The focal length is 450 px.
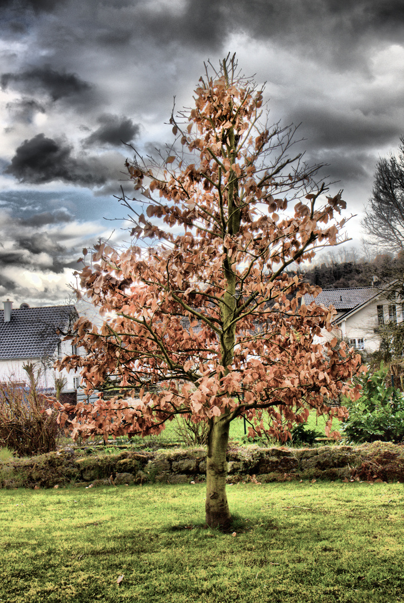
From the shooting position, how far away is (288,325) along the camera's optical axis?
4.48 meters

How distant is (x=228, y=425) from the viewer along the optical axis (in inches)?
182

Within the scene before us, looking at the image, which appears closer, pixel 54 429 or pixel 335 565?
pixel 335 565

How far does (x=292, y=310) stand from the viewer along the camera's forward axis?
4.48 meters

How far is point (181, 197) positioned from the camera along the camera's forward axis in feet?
15.2

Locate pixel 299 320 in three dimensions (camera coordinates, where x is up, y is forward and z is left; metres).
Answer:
(-0.19, 4.38, -0.94)

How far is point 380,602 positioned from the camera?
10.3ft

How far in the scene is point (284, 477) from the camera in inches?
281

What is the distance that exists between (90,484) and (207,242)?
4719 mm

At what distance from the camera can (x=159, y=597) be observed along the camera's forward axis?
10.7 feet

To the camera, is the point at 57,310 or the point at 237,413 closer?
the point at 237,413

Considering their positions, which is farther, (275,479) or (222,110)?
(275,479)

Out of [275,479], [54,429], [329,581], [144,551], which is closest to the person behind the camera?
[329,581]

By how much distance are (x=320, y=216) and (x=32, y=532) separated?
4437 mm

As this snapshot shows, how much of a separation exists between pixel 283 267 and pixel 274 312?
2.12 feet

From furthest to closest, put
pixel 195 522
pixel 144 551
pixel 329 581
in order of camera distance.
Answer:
pixel 195 522, pixel 144 551, pixel 329 581

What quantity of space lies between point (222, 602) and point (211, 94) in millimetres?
4348

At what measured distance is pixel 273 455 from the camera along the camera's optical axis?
742 cm

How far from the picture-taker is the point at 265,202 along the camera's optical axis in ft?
13.8

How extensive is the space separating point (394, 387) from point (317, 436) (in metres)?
1.77

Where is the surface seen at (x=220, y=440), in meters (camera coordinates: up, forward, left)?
(-1.38, 4.50, -0.19)

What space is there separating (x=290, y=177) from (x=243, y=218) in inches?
26.4

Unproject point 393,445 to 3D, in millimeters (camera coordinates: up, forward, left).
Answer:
(-2335, 7383, -3106)
